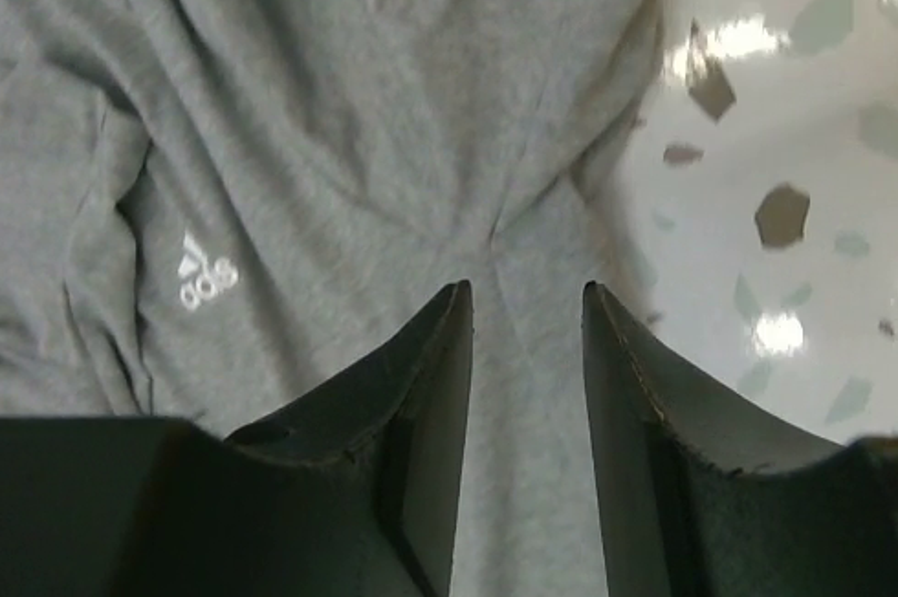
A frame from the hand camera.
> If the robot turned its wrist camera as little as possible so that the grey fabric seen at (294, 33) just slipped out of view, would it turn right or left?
Right.
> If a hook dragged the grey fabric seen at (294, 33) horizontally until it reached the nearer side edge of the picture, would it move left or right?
Left.
